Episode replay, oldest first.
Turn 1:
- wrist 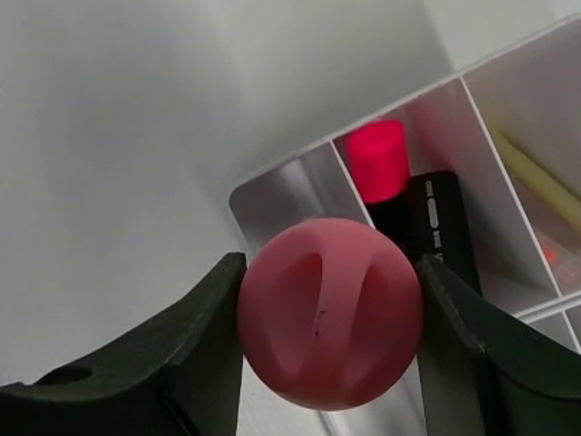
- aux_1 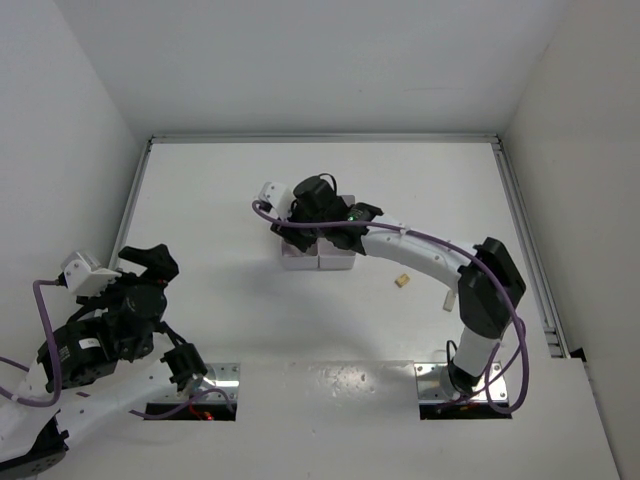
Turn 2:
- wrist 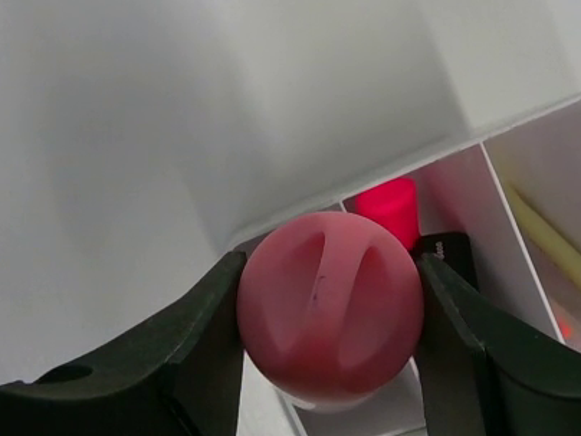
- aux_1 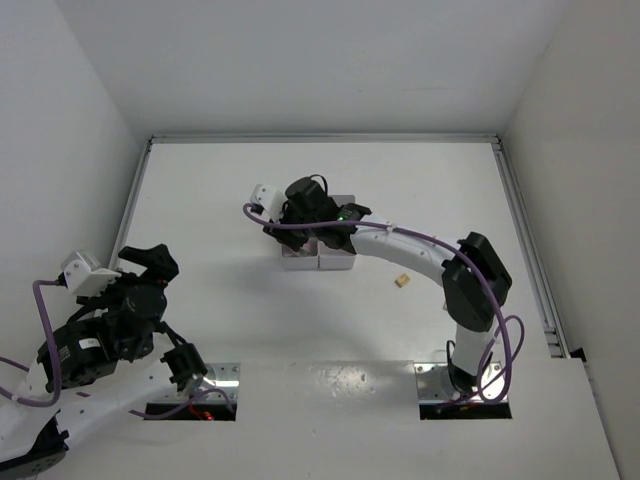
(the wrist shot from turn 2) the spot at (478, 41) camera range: 30.5cm
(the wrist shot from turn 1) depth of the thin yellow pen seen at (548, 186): 24.6cm
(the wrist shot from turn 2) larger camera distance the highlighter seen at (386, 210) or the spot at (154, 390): the highlighter seen at (386, 210)
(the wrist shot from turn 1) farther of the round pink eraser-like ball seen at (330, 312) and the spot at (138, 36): the spot at (138, 36)
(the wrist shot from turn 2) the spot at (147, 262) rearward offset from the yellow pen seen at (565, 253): 5.3cm
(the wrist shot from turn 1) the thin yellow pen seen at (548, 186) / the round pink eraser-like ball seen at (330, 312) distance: 17.0cm
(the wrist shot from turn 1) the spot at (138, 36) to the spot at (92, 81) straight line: 3.3cm
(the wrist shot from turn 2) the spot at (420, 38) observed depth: 30.1cm
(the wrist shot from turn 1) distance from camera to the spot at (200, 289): 12.1cm
